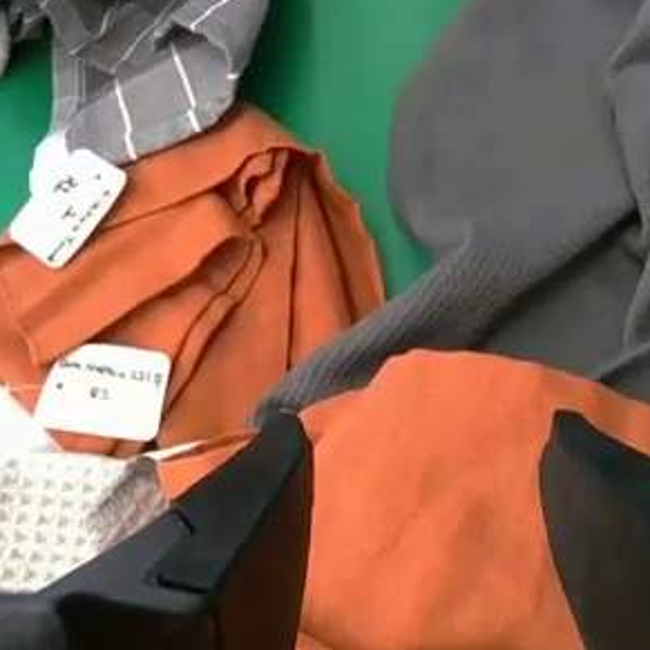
What would the coordinates of the white tag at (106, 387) be in the camera's reference frame (x right, y down, z forward), in cm?
(-9.9, 2.4, 28.5)
